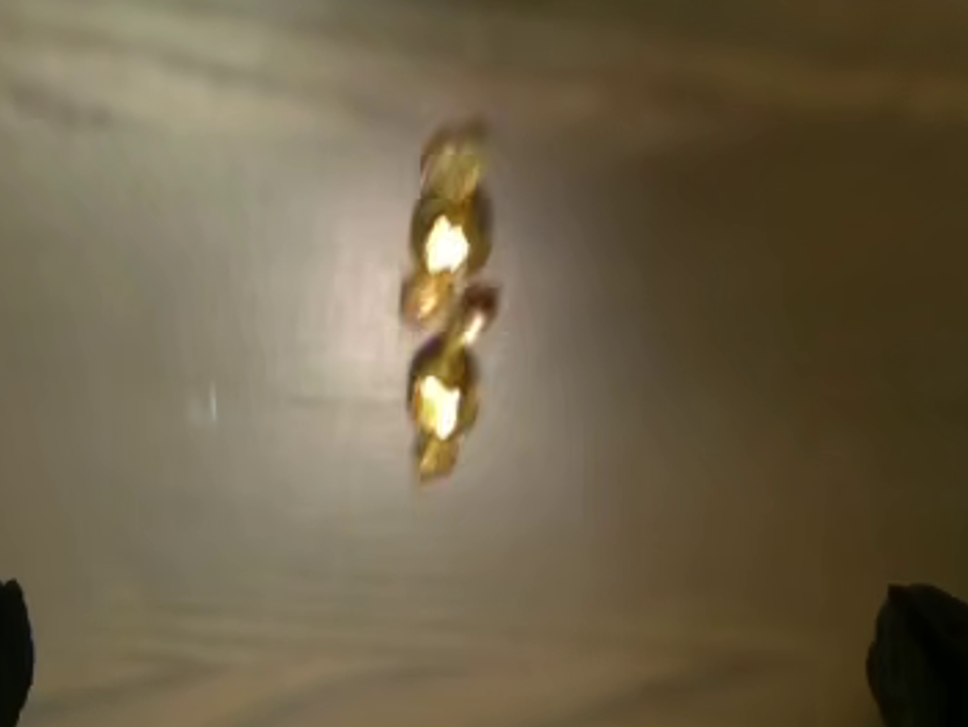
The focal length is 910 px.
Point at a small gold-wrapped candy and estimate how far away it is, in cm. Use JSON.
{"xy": [449, 228], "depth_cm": 25.1}
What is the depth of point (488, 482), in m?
0.282
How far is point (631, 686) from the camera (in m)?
0.309
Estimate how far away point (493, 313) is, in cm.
26.6
